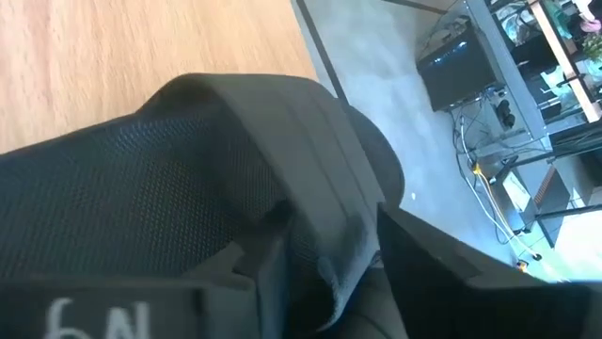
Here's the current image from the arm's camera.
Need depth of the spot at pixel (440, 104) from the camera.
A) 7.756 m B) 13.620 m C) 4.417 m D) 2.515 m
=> D) 2.515 m
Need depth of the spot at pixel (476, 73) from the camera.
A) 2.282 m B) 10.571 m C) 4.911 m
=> A) 2.282 m
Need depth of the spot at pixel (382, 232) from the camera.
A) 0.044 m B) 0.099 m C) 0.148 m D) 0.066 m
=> B) 0.099 m
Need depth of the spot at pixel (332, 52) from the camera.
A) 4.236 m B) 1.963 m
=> B) 1.963 m
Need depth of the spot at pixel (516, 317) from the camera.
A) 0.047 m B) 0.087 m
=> A) 0.047 m
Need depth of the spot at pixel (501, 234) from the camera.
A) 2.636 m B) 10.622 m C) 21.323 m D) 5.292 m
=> A) 2.636 m
